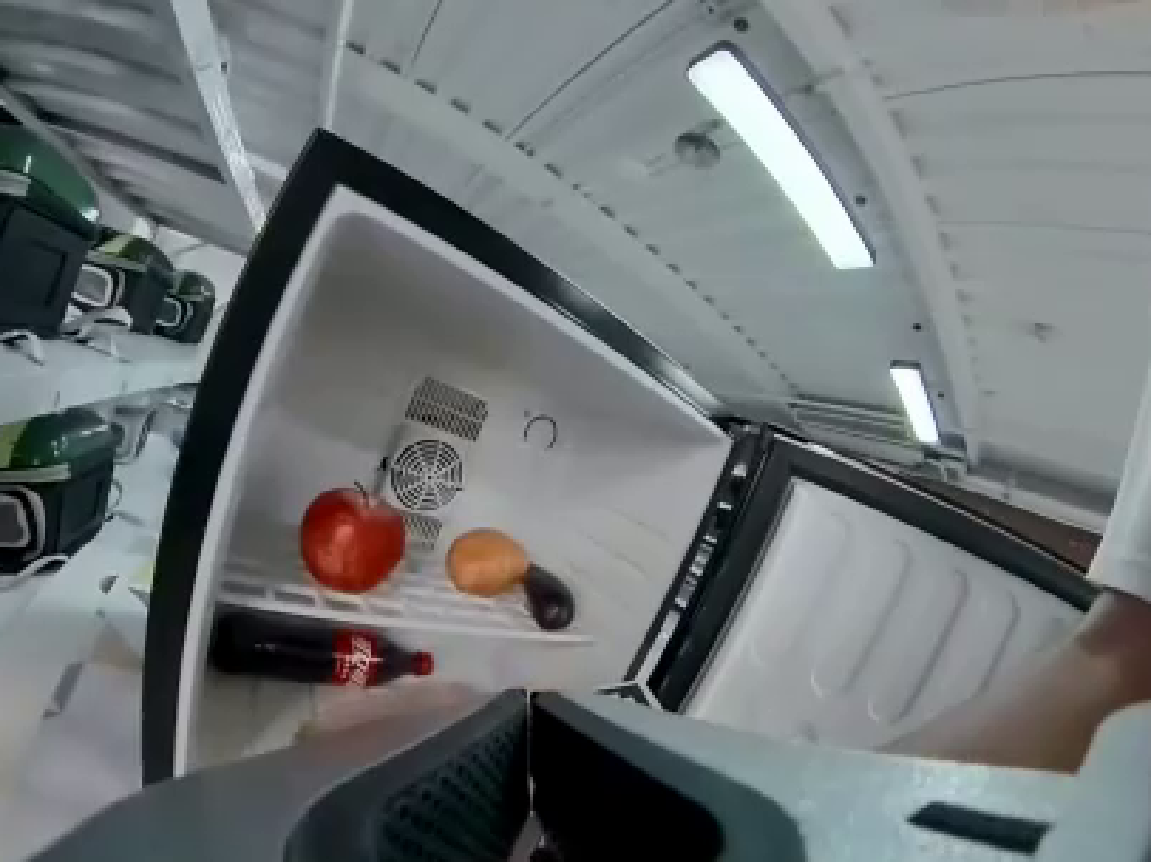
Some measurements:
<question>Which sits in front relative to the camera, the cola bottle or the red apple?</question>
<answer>The nearer to the camera, of the cola bottle and the red apple, is the red apple.</answer>
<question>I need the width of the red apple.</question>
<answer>The estimated width of the red apple is 3.0 in.</answer>
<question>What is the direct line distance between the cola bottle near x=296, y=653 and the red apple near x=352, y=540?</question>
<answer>Measured in 3D, the distance from the cola bottle near x=296, y=653 to the red apple near x=352, y=540 is 7.6 in.</answer>
